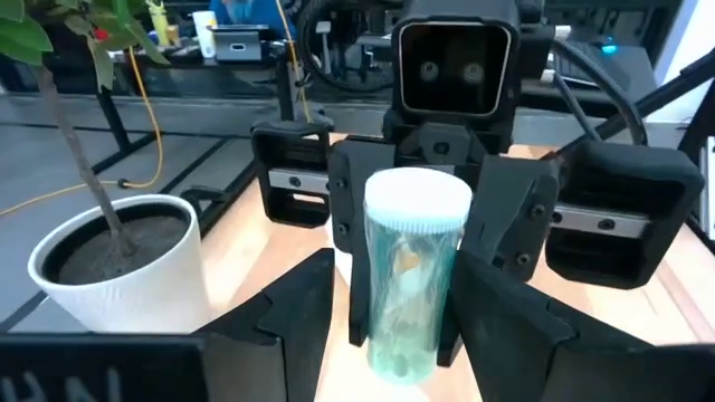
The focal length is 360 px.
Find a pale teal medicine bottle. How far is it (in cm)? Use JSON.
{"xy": [418, 199], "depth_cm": 8.6}
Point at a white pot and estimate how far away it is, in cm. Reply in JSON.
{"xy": [152, 300], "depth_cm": 31.4}
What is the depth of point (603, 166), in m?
0.136
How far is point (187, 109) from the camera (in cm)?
347.2
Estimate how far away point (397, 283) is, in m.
0.090
